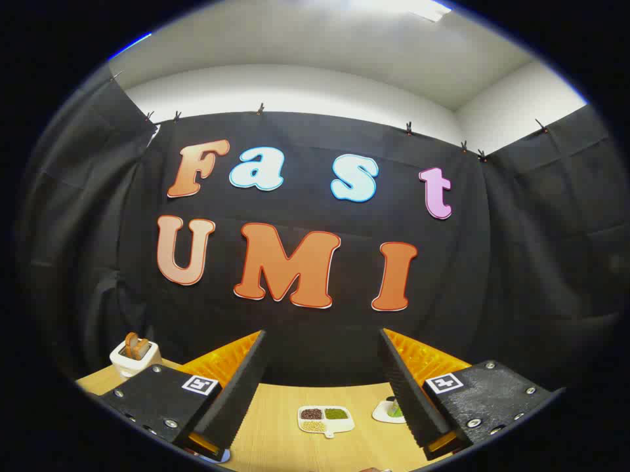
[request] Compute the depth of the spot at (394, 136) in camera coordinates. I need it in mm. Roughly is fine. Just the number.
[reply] 887
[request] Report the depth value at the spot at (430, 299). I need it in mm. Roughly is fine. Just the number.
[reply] 752
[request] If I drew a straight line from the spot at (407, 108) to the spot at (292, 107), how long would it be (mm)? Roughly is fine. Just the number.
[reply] 949
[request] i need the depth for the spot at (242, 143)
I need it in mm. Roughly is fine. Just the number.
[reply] 848
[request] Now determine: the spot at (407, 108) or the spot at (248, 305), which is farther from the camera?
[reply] spot at (407, 108)
